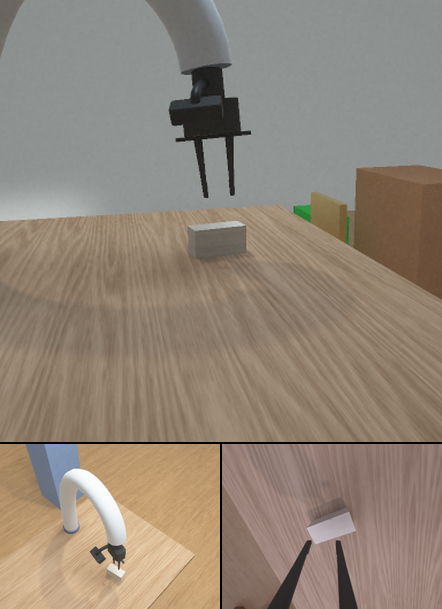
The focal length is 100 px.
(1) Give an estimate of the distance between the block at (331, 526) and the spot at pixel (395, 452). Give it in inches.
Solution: 6.5 inches
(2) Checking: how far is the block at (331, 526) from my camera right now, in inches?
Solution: 6.9 inches
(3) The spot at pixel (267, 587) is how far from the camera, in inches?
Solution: 71.1 inches
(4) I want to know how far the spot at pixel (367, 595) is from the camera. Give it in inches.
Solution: 11.7 inches
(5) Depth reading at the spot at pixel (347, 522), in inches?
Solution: 6.7 inches
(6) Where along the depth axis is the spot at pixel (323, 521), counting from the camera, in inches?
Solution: 6.9 inches
